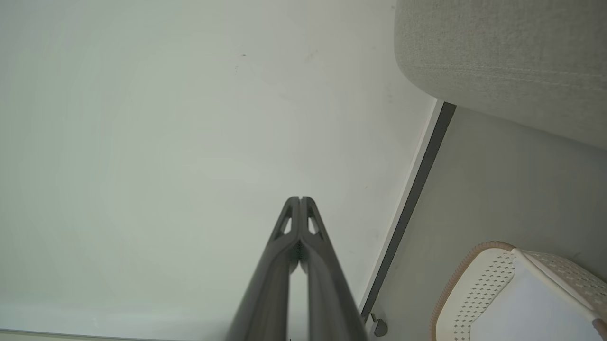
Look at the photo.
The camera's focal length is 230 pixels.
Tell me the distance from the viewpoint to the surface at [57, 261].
79.9 centimetres
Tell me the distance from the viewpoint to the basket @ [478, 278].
39.9 centimetres
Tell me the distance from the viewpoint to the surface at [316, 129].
64.9 centimetres
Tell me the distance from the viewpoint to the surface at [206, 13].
51.4 centimetres
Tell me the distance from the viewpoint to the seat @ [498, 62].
18.5 centimetres
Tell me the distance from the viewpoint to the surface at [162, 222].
76.3 centimetres
